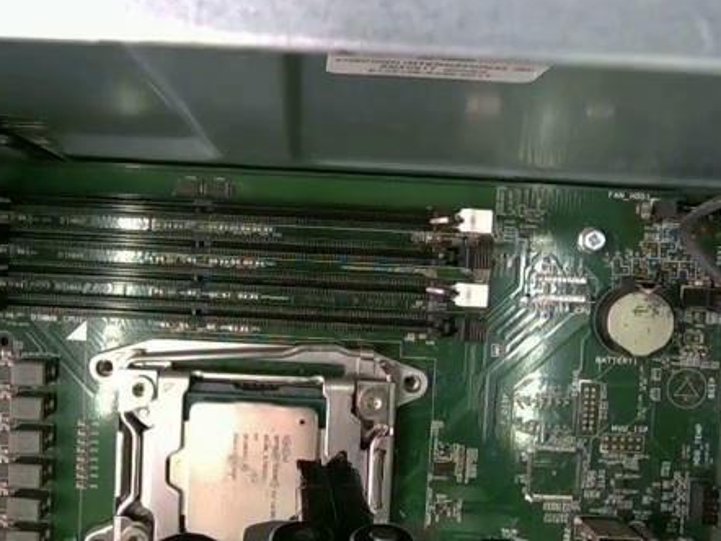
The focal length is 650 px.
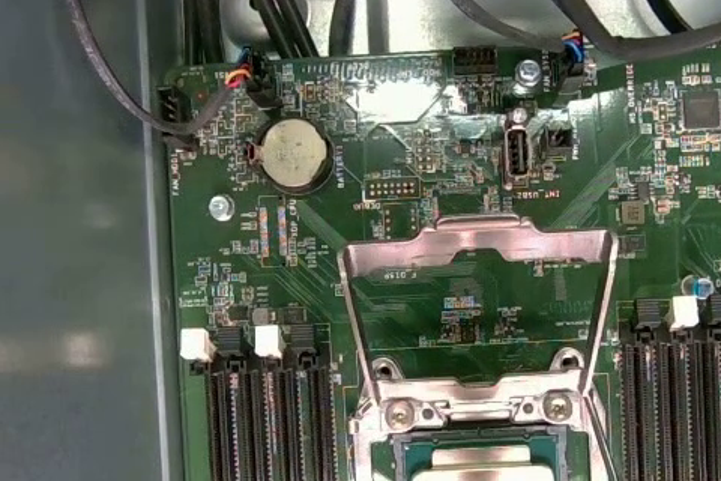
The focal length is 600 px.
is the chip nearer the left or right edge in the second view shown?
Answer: right
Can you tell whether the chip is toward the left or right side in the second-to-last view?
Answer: left
